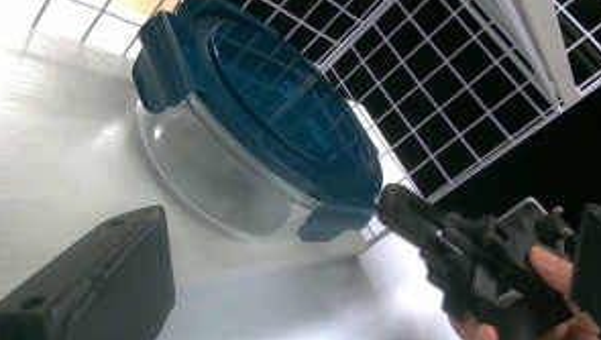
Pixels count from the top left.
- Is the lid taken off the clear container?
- No, it's on.
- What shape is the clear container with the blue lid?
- The container is round.
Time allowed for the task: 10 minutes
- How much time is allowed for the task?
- The time allowed for the task is 10 minutes.
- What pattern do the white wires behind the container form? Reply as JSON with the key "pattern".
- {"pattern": "grid"}
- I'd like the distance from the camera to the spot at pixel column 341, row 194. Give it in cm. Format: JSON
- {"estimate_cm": 24.3}
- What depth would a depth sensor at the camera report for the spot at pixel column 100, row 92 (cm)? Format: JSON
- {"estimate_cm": 25.2}
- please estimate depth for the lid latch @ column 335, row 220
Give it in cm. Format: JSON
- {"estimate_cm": 25.1}
